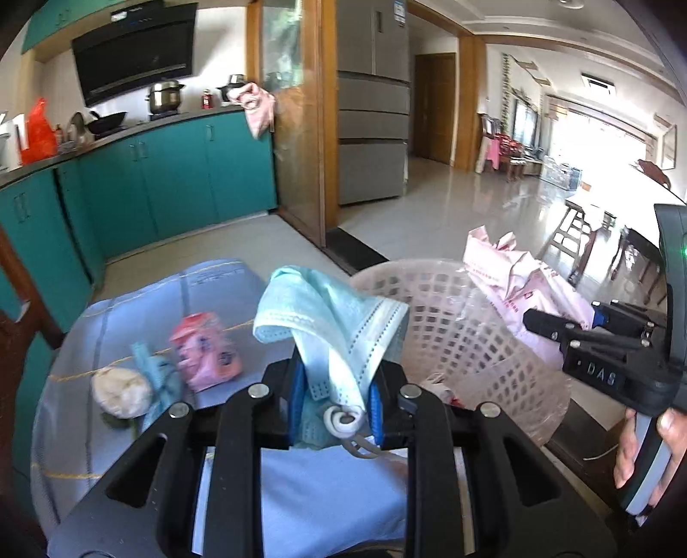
(1) Please tell me the depth of the spot at (445,73) as seen from the camera. (Unit: m) Reply in plain English.
Solution: The distance from the camera to the spot at (445,73) comes out to 3.13 meters.
(2) Report the point-to-point distance between the spot at (234,113) and the white basket @ (454,343). (Unit: m) Reply in plain English.
Solution: In the real scene, the spot at (234,113) and the white basket @ (454,343) are separated by 1.62 meters, point to point.
(3) The white basket @ (454,343) is how far from the camera? (Unit: m) Reply in plain English.
Solution: The depth of the white basket @ (454,343) is 0.38 meters.
(4) What's the z-distance of the spot at (234,113) from the camera? (Unit: m) Reply in plain English.
Solution: The camera is separated from the spot at (234,113) by 1.29 meters.
(5) nearer the camera? the spot at (460,420) or the spot at (361,135)
Reply in plain English.
Solution: Measured from the camera, the closer of the spot at (460,420) and the spot at (361,135) is the spot at (460,420).
(6) Between the spot at (478,138) and the spot at (445,73), what's the distance? (Unit: m) Reply in plain English.
Solution: The vector from the spot at (478,138) to the spot at (445,73) has a length of 1.29 meters.
